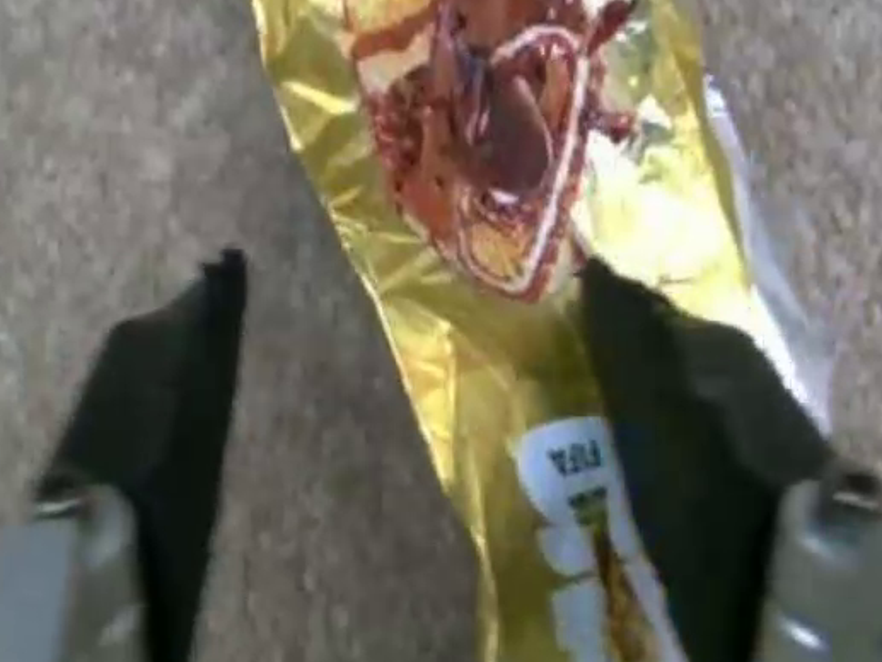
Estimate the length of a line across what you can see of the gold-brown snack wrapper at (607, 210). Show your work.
Physical size ≈ 6.2 cm
Opposite edges: (367, 288), (740, 167)
Size in pixels = √((740 − 367)² + (288 − 167)²) = 392 px
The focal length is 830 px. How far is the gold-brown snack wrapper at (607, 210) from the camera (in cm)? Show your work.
Depth = focal length × physical size / size in pixels = 830 × 6.2 / 392 = 13.1 cm
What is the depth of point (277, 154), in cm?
14.6
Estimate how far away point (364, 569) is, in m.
0.12
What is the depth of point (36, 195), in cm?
14.5
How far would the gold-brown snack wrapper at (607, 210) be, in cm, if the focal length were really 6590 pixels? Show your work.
Depth = focal length × physical size / size in pixels = 6590 × 6.2 / 392 = 104.2 cm
